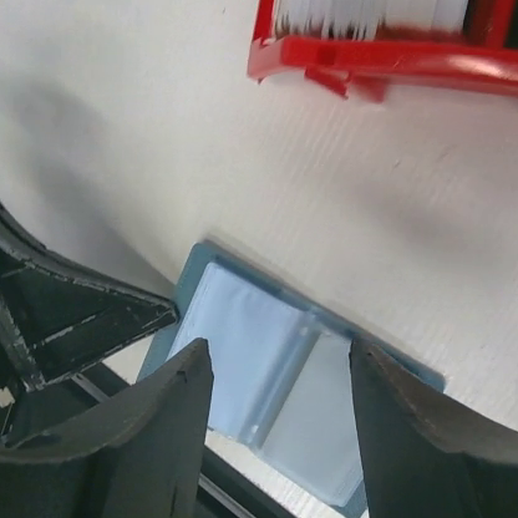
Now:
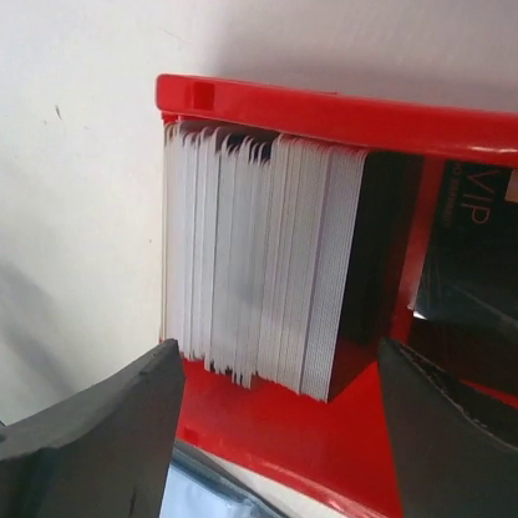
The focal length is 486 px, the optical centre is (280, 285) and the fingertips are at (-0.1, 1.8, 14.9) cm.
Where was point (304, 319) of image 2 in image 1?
out of view
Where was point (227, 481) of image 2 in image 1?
[289, 292]
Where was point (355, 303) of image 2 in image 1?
out of view
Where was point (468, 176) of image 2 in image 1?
out of view
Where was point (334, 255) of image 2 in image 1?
out of view
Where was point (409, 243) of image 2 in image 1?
out of view
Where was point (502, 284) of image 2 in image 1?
out of view
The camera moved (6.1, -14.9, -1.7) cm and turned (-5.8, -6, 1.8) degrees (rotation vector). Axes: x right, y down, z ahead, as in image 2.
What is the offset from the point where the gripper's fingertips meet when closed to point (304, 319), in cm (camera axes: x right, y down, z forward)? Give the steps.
Same point in image 1: out of view, so can't triangulate
Estimated depth: about 16.0 cm
Right of the camera = (x - centre x) * depth / focal length = (304 - 280) * 16.0 / 486 = 0.8 cm
Down from the camera = (y - centre y) * depth / focal length = (319 - 285) * 16.0 / 486 = 1.1 cm
Offset = (right, down, depth) - fingertips = (0.8, 1.1, 16.0) - (-0.1, 1.8, 14.9) = (0.9, -0.7, 1.1) cm
Between the fingers? maybe
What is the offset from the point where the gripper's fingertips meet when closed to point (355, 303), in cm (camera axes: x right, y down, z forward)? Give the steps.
Same point in image 1: out of view, so can't triangulate
Estimated depth: about 16.1 cm
Right of the camera = (x - centre x) * depth / focal length = (355 - 280) * 16.1 / 486 = 2.5 cm
Down from the camera = (y - centre y) * depth / focal length = (303 - 285) * 16.1 / 486 = 0.6 cm
Offset = (right, down, depth) - fingertips = (2.5, 0.6, 16.1) - (-0.1, 1.8, 14.9) = (2.6, -1.2, 1.2) cm
Between the fingers? no
